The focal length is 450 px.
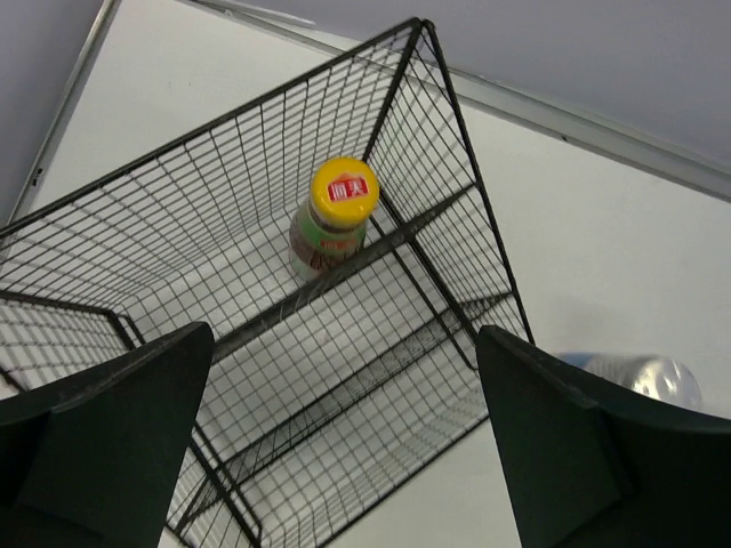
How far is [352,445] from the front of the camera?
16.34 inches

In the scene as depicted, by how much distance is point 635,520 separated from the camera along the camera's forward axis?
0.07m

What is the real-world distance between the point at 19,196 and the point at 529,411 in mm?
495

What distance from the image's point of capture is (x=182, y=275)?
0.41m

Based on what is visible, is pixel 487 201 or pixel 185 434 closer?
pixel 185 434

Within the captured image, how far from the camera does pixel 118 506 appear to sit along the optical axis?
93 millimetres

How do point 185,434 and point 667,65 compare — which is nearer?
point 185,434

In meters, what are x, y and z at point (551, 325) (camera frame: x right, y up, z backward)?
(0.199, -0.047, -0.466)

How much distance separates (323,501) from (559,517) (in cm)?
35.8

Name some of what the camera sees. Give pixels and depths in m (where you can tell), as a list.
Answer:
- black wire basket (173,228)
- yellow cap (345,192): 0.214 m

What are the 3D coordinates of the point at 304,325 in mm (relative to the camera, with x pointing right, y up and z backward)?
(-53, -42, -420)

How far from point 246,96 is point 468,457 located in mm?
421

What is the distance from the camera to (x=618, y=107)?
49.1cm

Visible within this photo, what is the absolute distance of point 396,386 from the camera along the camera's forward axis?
1.411ft

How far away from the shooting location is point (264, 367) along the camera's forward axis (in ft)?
1.34

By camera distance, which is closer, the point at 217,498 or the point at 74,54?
the point at 217,498

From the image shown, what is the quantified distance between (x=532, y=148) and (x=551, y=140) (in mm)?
26

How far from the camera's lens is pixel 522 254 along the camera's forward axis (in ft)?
1.55
